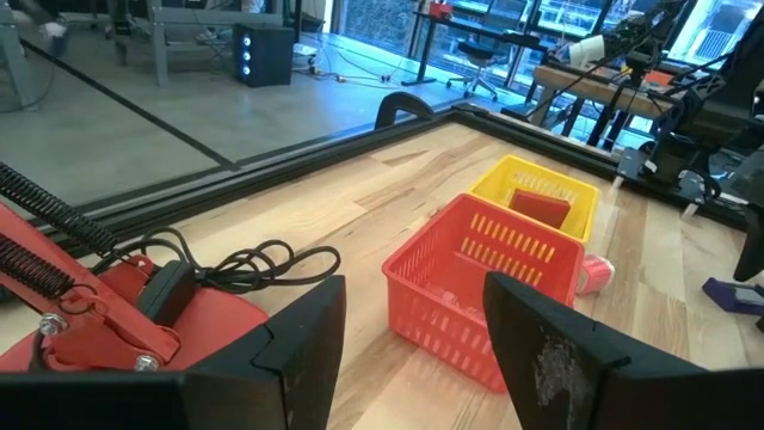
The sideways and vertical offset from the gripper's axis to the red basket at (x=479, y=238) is 77 mm to the right and 84 mm down.
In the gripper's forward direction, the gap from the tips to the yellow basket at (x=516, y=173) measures 369 mm.
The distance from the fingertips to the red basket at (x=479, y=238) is 260 mm.
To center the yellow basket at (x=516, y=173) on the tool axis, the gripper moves 150 mm to the right and 54 mm down.
